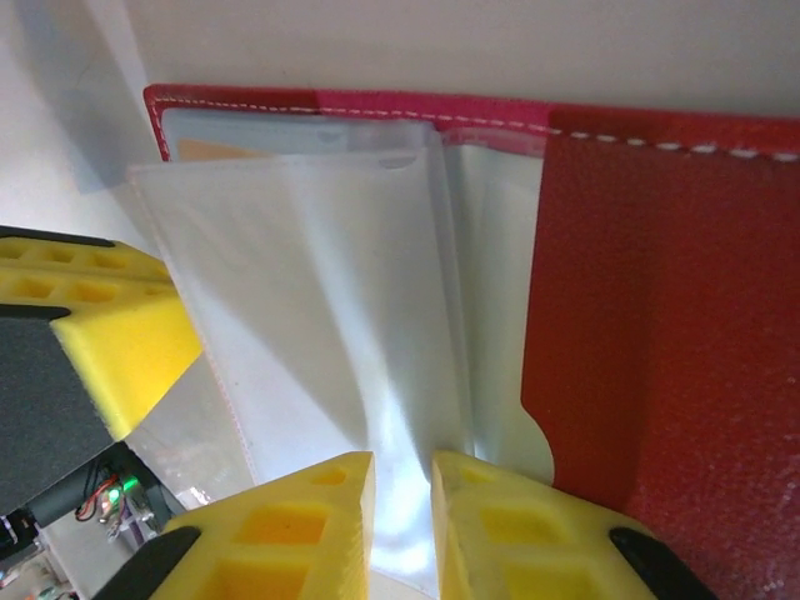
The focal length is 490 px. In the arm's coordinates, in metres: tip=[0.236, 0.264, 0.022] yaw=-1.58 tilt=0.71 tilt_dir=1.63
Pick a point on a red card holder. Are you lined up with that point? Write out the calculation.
Red card holder: pixel (661, 313)
Going straight down, the gripper lands at: (405, 474)
Gap right in the image ≈ 0.034 m
Gap up in the image ≈ 0.046 m
Image right, in the arm's axes = (cos(yaw), sin(yaw)) = (cos(-1.58), sin(-1.58)) = (-0.009, -1.000)
Image up, in the arm's axes = (-sin(yaw), cos(yaw)) = (1.000, -0.009)
Move = gap right × image right + gap up × image up = 0.034 × (-0.009, -1.000) + 0.046 × (1.000, -0.009) = (0.046, -0.034) m
New position = tip + move = (0.236, 0.264) + (0.046, -0.034) = (0.282, 0.230) m
Length of the move = √(0.046² + (-0.034)²) = 0.057 m
Lined up (within 0.02 m)? 0.057 ≥ 0.02, so no
